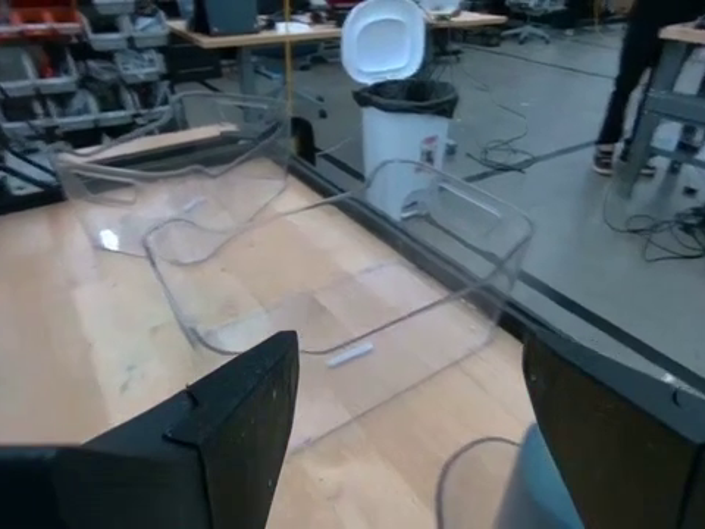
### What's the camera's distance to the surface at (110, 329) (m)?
Roughly 0.41 m.

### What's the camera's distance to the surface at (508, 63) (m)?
Roughly 5.08 m.

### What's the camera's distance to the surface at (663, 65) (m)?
Roughly 2.19 m.

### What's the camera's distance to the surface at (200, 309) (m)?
Roughly 0.44 m.

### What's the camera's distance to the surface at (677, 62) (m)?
Roughly 2.15 m.

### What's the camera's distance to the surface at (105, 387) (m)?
Roughly 0.36 m.

